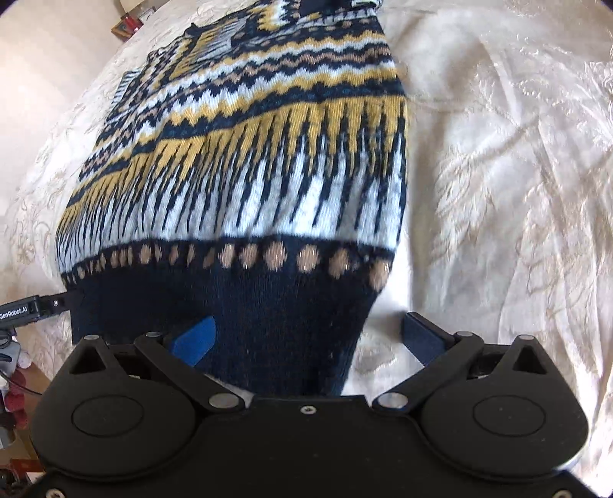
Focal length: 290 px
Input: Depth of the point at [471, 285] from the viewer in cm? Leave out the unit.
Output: 11.2
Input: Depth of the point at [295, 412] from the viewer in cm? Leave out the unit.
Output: 5.3
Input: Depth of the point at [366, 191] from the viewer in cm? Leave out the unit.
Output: 12.9
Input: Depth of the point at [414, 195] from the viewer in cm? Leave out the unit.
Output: 12.5
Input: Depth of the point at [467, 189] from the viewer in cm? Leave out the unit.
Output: 11.6
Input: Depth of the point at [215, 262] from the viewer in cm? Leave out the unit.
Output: 14.7
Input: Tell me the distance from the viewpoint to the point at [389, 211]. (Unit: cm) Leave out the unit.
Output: 12.1
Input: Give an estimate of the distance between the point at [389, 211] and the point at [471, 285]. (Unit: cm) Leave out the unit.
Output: 5.0
